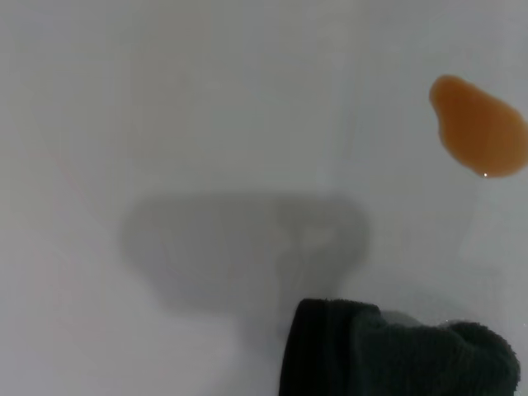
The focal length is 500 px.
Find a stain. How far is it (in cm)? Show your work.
Location: (478, 127)
Edges: (458, 161), (495, 98)
Span in pixels = √((495 − 458)² + (161 − 98)²) = 73 px
Real span ≈ 3.2 cm
Distance = focal length × real span / span in pixels = 500 × 3.2 / 73 = 21.9 cm
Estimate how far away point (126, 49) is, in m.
0.240
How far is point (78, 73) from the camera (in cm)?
24.0
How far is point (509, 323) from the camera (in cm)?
20.2
